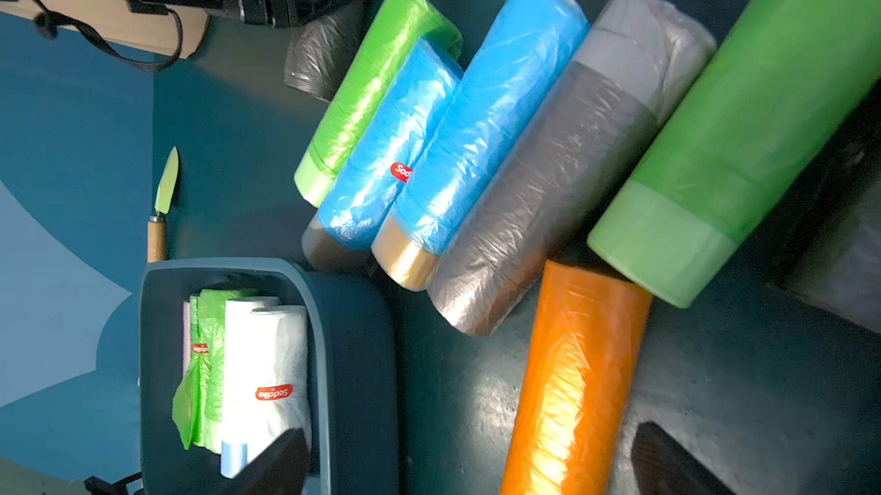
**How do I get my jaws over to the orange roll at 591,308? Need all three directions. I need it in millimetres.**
The orange roll at 591,308 is 48 mm to the right, 16 mm up and 47 mm forward.

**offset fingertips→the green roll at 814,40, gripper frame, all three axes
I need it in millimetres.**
Move the gripper 97 mm to the right, 99 mm up and 49 mm forward.

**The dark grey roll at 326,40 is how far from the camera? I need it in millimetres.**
232 mm, roughly.

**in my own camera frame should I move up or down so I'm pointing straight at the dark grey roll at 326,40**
Up, in the camera frame.

